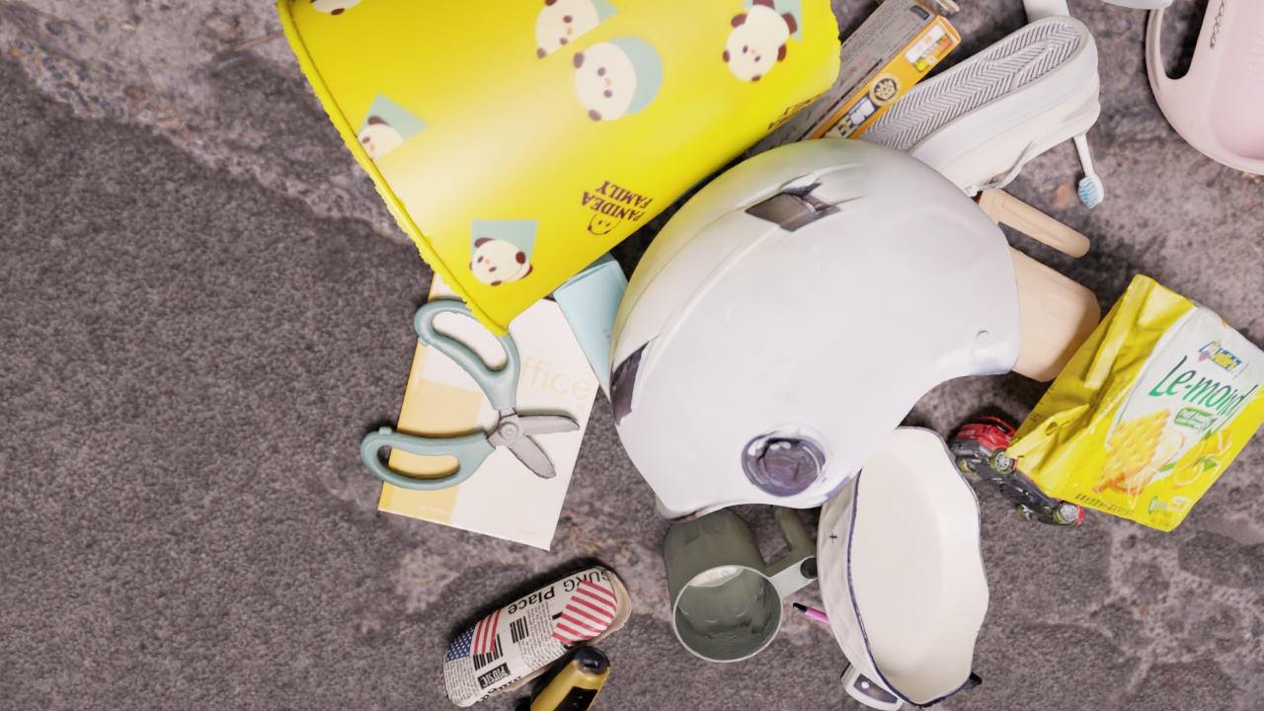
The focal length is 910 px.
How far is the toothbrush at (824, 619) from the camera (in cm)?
77.4
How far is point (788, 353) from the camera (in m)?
0.46
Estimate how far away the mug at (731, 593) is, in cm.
71.6
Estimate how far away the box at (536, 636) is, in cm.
73.6
